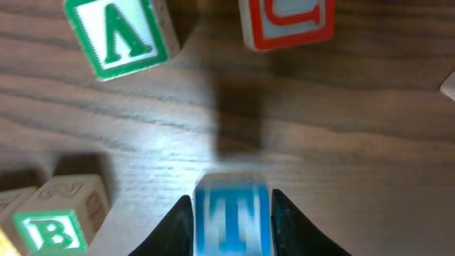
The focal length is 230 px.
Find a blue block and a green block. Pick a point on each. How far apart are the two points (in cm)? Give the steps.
Blue block: at (231, 202), depth ~ 8.7 cm
Green block: at (50, 230), depth ~ 11.6 cm
Gap across the image ~ 9.4 cm
Depth gap = 11.6 - 8.7 = 2.9 cm
Total distance = sqrt(gap across the image**2 + depth gap**2) = sqrt(9.4**2 + 2.9**2) = 9.8 cm
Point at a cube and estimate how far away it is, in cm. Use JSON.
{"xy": [59, 217], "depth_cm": 11.3}
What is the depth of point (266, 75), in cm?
12.0
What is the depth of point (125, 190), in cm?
14.5
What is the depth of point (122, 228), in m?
0.157
